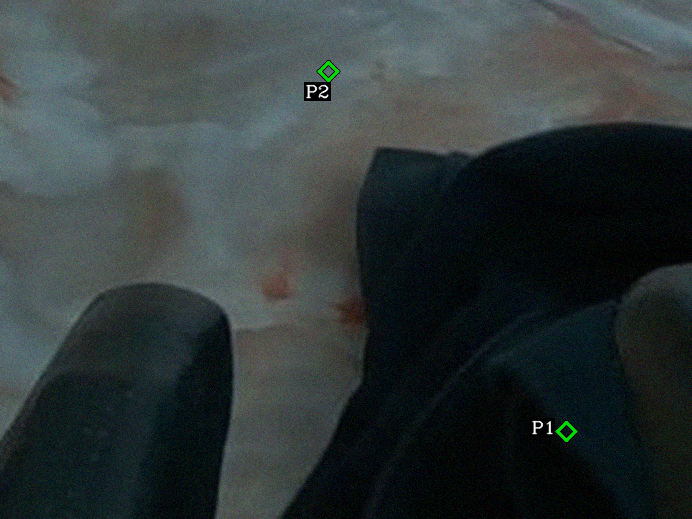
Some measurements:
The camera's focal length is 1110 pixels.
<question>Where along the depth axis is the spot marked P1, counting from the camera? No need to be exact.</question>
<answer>about 15 cm</answer>
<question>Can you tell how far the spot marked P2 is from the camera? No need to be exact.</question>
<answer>about 38 cm</answer>
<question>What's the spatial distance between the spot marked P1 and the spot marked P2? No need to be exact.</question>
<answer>about 25 cm</answer>
